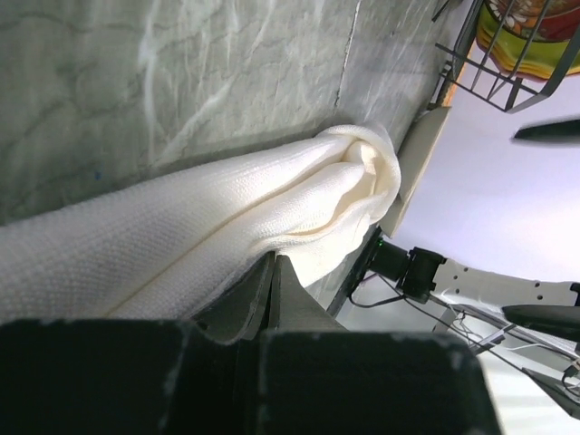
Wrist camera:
Side offset from my fingertips to the cloth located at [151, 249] (centimetres)?

2.3 centimetres left

